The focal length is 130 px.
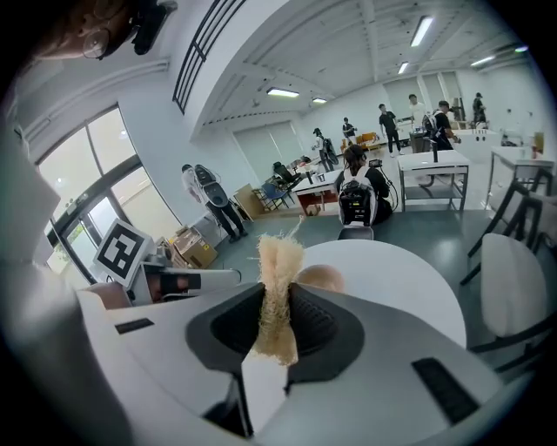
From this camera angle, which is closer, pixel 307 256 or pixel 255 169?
pixel 307 256

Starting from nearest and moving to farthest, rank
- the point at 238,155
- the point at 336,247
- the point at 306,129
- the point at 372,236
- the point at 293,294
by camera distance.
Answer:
the point at 293,294
the point at 336,247
the point at 372,236
the point at 238,155
the point at 306,129

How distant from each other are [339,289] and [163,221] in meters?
3.547

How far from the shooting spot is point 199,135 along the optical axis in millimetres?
2644

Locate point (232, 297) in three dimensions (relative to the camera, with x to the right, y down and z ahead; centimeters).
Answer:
(-2.8, 4.7, 7.3)

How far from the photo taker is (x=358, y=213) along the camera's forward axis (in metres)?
1.085

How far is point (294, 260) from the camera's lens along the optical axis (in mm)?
100

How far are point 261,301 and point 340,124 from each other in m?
6.354

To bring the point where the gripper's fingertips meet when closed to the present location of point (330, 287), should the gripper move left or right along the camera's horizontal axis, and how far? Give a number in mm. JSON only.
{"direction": "right", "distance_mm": 116}

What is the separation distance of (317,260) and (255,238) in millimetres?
2011

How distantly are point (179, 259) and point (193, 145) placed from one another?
8.545ft

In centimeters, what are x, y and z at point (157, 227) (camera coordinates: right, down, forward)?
(-274.0, 15.2, 236.8)

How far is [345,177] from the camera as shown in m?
1.069

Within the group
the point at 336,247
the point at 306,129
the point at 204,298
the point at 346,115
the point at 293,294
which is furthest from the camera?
the point at 306,129

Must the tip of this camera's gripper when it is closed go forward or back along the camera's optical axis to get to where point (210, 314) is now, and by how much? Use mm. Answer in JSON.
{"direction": "back", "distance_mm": 48}

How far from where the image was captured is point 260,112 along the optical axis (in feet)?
11.967

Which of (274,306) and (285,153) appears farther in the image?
(285,153)

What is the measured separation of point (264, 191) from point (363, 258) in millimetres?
3147

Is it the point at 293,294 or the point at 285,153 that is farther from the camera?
the point at 285,153

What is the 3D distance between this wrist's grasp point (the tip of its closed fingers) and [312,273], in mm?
214

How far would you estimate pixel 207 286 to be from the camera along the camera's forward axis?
0.146m

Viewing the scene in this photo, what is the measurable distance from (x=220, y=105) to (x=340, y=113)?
4502 mm

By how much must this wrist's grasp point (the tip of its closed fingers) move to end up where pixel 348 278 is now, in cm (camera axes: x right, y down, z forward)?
(17.1, 8.1, 16.7)

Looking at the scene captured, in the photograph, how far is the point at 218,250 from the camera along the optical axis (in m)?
2.571

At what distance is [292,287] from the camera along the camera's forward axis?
9.4cm

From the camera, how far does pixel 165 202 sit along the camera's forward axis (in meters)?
2.407

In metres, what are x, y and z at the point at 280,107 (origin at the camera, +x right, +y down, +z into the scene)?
(0.072, -4.046, 3.835)
